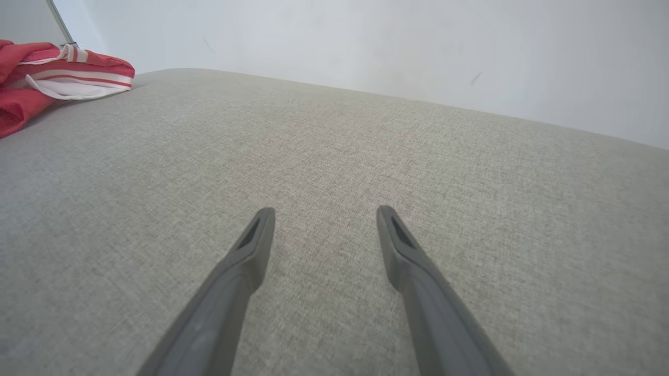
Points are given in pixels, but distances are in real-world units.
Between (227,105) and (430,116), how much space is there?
19.1cm

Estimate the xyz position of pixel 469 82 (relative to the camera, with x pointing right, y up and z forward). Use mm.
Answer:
(202, 190, 387)

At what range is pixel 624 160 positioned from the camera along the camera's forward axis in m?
0.161

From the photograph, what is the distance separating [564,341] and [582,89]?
400 millimetres

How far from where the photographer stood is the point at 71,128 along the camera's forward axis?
214 mm

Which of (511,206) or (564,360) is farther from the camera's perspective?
(511,206)

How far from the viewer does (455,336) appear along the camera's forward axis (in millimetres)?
57

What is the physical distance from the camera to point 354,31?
1.391ft

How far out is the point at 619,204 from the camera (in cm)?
12.7

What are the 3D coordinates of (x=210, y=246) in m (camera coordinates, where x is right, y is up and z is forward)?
(-0.057, -0.018, 0.117)

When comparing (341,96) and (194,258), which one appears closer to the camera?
(194,258)

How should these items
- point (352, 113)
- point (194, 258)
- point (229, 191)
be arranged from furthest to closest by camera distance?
point (352, 113)
point (229, 191)
point (194, 258)

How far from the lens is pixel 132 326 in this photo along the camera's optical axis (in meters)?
0.093

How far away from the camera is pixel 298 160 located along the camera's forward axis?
0.166m

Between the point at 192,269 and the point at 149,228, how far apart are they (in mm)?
40

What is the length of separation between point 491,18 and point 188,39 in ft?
2.083

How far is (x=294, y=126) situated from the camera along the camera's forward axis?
206 mm

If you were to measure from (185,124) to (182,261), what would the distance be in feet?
0.503

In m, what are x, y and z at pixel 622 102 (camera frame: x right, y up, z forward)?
(0.366, 0.135, 0.309)

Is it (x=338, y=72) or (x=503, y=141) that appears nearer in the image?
(x=503, y=141)

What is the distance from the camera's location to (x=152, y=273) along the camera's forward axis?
0.108 meters

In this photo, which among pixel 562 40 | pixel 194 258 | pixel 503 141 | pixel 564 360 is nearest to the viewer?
pixel 564 360

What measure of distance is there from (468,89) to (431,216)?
362mm
